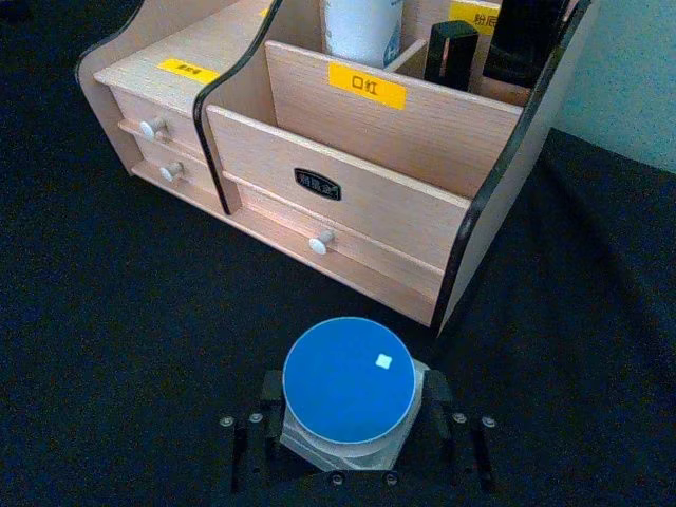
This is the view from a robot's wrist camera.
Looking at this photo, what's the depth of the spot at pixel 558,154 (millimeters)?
Looks like 328 mm.
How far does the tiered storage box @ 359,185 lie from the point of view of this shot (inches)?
That's 8.1 in.
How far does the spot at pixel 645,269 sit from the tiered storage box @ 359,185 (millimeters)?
Roughly 192 mm in a straight line.
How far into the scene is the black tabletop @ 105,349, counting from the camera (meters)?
Close to 0.243 m.
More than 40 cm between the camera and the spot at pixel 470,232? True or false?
False
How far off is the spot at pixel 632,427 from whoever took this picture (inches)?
Estimated at 7.9 in.
